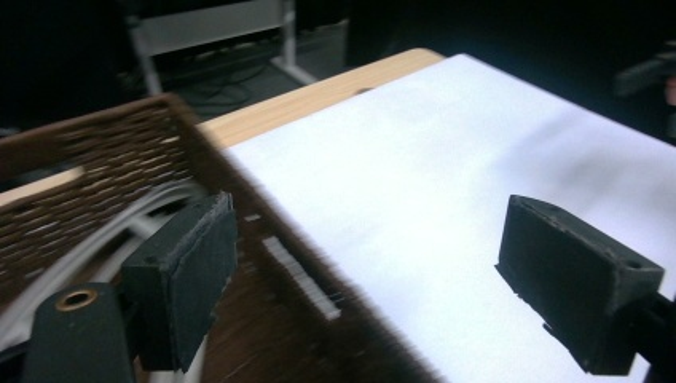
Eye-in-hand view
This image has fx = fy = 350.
From the camera's point of view, is point 541,347 more than 100 millimeters away? Reply YES or NO. YES.
How far is point 289,366 from me, looking through this camera? No need to be exact. Roughly 260 millimeters.
Quick one: point 467,42 or point 166,96, which is farther out from the camera? Point 467,42.
depth of point 341,21
No need to be exact. Roughly 2596 millimeters.
